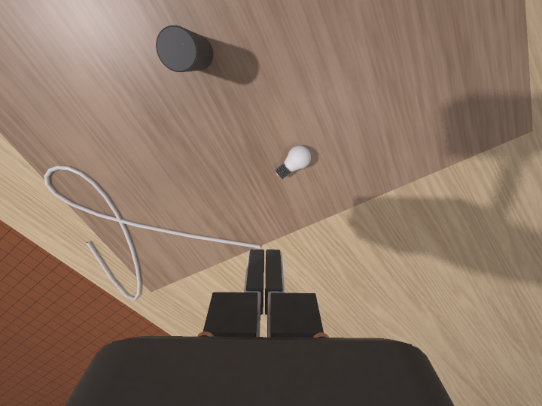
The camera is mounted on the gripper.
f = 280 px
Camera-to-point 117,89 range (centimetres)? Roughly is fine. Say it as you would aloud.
Twenty-three centimetres
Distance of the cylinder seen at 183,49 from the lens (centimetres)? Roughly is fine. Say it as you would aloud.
Seventeen centimetres
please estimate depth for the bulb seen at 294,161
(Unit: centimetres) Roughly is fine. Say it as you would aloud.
Twenty-four centimetres
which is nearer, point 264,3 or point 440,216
Point 264,3
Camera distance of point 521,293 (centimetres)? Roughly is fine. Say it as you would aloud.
Thirty-five centimetres
